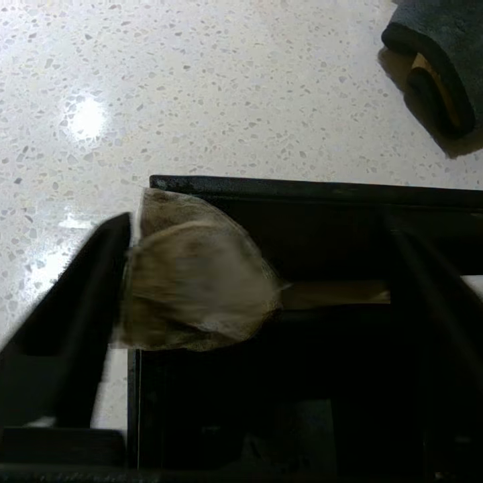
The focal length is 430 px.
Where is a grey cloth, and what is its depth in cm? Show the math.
Position in the image: (202, 284)
Edges: (191, 350), (216, 208)
Apparent span = sqrt((216 - 191)^2 + (350 - 208)^2) = 144 px
Actual span ≈ 3.4 cm
Distance from the camera = focal length * actual span / apparent span = 430 * 3.4 / 144 = 10.2 cm
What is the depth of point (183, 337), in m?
0.099
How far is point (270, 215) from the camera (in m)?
0.125
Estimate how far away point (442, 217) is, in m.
0.128
